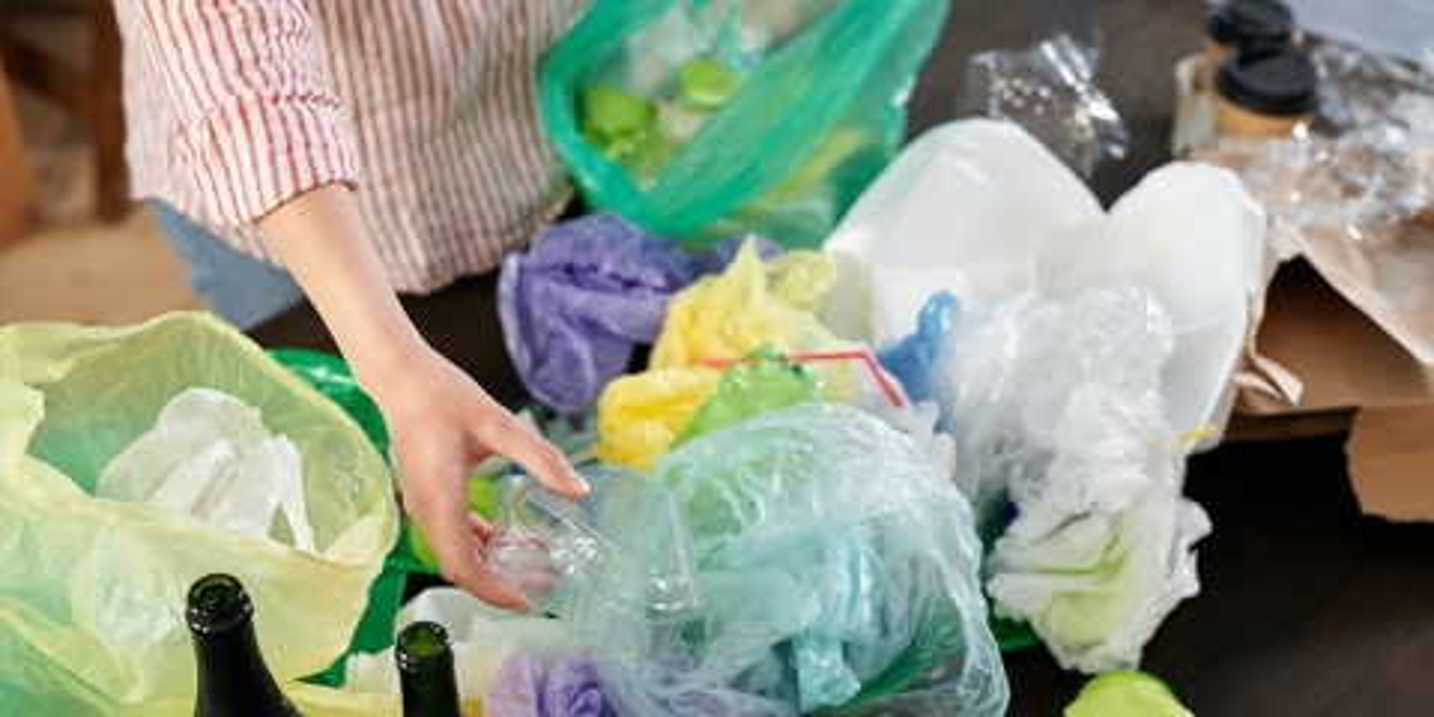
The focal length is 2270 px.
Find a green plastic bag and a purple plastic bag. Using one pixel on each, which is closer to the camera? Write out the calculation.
Green plastic bag: pixel (754, 392), depth: about 169.7 cm
Purple plastic bag: pixel (593, 303), depth: about 189.8 cm
Comparison: 169.7 < 189.8
Closer: green plastic bag
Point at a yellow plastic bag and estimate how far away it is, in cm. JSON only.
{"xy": [748, 309], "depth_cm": 183.0}
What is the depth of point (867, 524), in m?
1.580
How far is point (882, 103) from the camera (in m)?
2.102
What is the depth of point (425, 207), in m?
2.034
